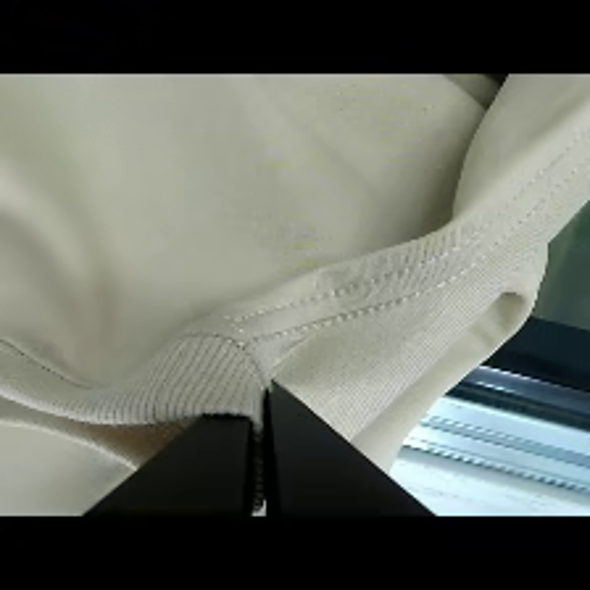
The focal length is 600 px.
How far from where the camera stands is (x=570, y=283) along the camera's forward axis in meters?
0.323

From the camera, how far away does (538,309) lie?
1.084 ft

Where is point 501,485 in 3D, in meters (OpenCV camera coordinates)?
(0.151, 0.098, 0.373)

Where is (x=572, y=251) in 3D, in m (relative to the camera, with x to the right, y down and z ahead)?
(0.166, -0.040, 0.317)

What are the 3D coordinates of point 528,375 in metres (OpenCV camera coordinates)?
(0.156, 0.027, 0.346)

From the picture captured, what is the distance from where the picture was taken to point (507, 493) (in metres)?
0.374

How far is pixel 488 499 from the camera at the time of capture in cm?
37.7

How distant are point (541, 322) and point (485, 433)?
7.5 cm

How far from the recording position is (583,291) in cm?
32.4

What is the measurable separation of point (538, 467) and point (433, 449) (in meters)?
0.062

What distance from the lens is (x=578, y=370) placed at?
340mm

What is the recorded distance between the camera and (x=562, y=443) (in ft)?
1.172

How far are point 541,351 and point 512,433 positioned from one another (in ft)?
0.178

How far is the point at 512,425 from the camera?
1.177ft

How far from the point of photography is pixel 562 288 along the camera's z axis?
1.065 ft
